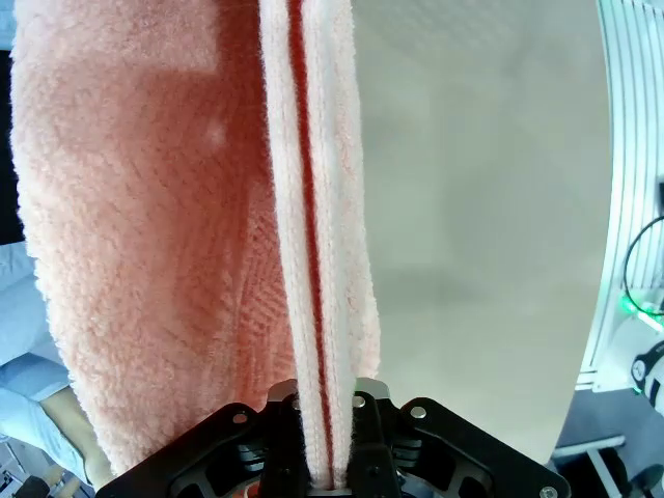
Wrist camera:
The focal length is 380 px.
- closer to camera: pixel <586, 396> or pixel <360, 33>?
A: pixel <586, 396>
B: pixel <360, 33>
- B
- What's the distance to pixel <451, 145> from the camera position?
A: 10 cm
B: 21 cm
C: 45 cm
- C
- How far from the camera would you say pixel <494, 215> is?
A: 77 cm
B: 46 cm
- B
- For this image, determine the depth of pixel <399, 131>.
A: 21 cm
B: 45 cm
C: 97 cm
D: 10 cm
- B
